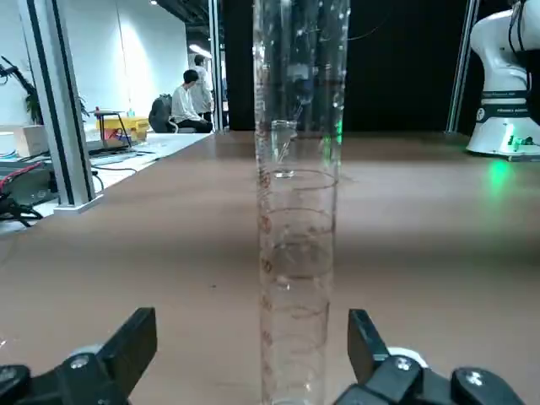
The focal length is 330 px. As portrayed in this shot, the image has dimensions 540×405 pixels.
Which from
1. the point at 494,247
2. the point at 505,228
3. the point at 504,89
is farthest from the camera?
the point at 504,89

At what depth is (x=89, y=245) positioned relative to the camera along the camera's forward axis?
40.9cm

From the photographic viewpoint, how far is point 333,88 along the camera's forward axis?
0.107 metres

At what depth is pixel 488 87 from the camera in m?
0.949

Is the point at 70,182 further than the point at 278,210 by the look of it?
Yes

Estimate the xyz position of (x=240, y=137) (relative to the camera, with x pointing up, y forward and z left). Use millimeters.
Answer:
(306, 1430, 137)

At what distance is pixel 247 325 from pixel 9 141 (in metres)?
1.149

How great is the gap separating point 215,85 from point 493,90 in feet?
3.652

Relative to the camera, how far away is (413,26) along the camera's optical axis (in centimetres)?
149.9

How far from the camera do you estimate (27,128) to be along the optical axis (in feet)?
3.379

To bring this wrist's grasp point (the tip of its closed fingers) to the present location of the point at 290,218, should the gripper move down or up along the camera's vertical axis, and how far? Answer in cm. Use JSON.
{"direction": "up", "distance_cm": 4.6}

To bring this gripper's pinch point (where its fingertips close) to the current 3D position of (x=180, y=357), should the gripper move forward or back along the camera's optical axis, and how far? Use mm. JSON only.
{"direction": "forward", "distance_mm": 78}

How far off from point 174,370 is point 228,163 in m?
0.708

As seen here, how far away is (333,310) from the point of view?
286 mm

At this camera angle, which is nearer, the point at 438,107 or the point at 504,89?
the point at 504,89

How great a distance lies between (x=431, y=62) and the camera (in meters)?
1.544

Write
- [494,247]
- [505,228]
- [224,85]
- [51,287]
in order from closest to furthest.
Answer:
[51,287], [494,247], [505,228], [224,85]

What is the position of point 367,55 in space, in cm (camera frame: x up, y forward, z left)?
(72.3, 154.7, -45.6)

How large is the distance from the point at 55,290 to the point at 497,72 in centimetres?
114.7

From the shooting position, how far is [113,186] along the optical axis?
676 millimetres

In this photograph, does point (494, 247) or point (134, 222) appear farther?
point (134, 222)

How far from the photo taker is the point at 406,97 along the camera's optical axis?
5.243 ft

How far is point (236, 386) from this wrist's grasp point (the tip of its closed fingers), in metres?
0.086

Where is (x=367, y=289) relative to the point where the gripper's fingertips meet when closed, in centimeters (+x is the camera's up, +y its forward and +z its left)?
(-2.9, 16.0, -10.1)

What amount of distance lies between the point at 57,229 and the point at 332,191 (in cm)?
47.4

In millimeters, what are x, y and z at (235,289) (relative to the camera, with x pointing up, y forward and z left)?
(-80, 316, 34)

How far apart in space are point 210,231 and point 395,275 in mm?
243
